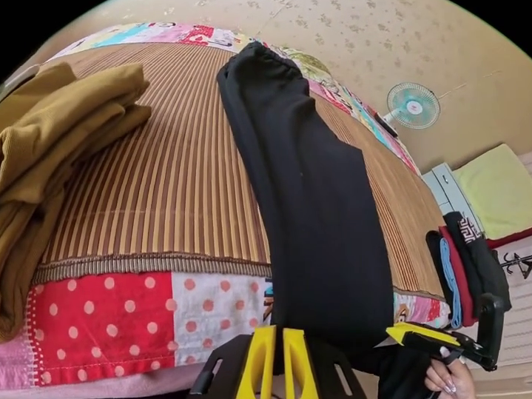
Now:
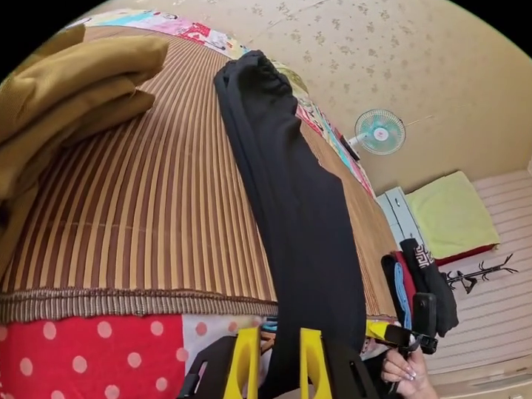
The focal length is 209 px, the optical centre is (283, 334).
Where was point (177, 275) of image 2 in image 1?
[169, 241]
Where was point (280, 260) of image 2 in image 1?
[278, 225]
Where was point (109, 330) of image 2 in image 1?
[113, 283]
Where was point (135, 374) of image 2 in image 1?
[130, 318]
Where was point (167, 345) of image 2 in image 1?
[158, 296]
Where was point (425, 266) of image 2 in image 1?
[471, 241]
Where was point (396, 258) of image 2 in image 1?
[441, 234]
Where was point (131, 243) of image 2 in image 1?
[133, 221]
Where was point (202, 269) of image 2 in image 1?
[192, 235]
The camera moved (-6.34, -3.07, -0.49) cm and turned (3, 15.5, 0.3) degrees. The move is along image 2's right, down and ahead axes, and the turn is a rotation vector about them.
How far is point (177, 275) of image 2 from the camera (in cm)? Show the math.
Match in image 1: (169, 241)
Lens distortion: too large to triangulate
Estimated depth ≈ 13.2 cm
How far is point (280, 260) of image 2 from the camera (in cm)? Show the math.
Match in image 1: (278, 225)
Lens distortion: too large to triangulate
Estimated depth ≈ 22.5 cm
